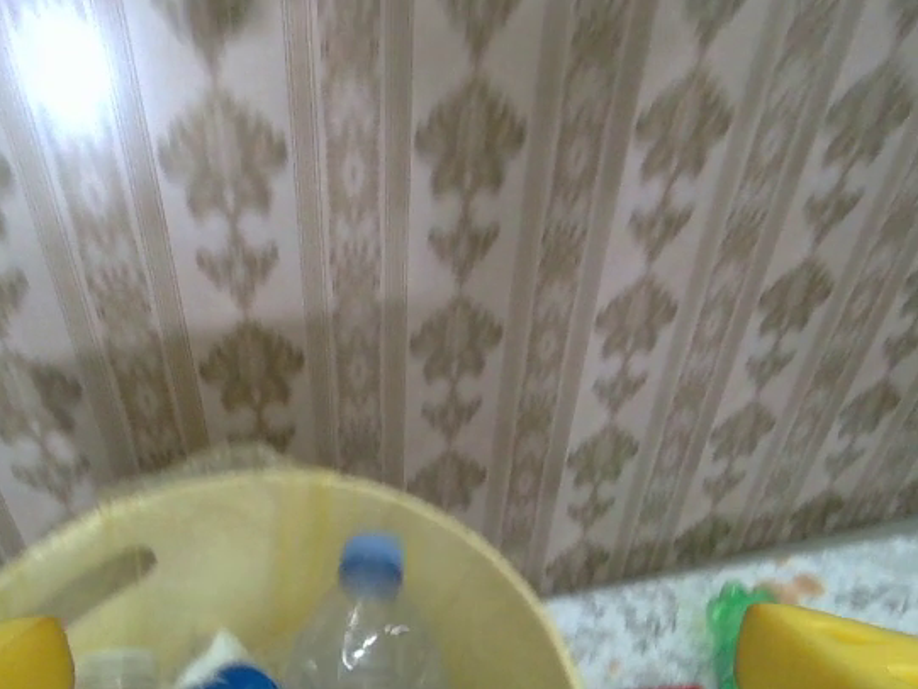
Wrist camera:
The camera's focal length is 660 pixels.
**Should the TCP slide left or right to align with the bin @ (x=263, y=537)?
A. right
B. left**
B

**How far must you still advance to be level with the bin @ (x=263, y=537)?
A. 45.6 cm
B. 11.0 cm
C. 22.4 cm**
C

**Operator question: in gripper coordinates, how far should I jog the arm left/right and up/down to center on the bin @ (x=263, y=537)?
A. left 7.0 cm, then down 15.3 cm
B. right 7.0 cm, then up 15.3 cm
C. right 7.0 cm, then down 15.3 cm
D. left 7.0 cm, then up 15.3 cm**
A

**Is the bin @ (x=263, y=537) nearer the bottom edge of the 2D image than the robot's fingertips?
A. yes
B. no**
B

